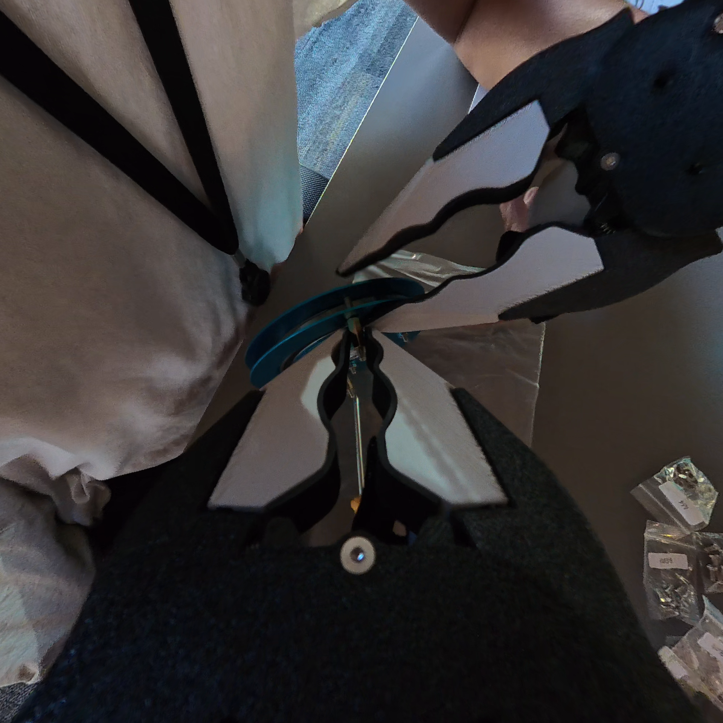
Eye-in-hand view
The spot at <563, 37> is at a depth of 21.4 centimetres.
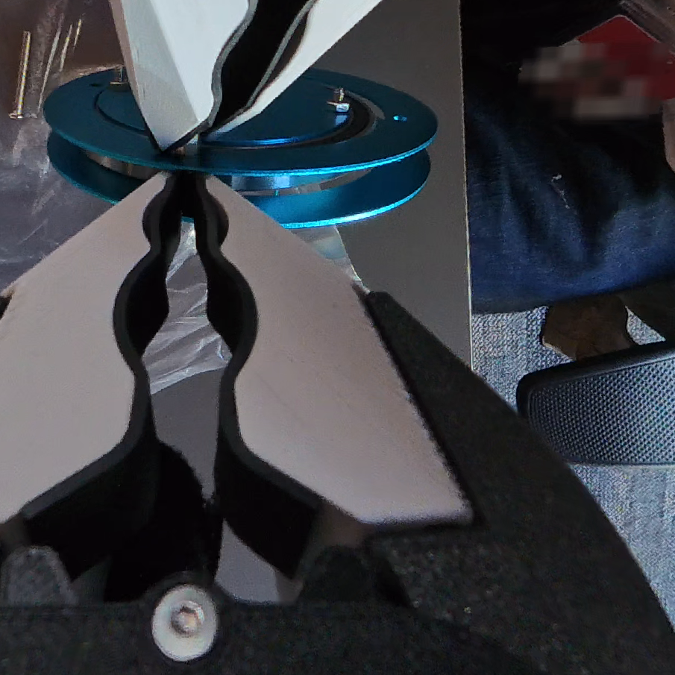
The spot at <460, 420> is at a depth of 8.3 centimetres.
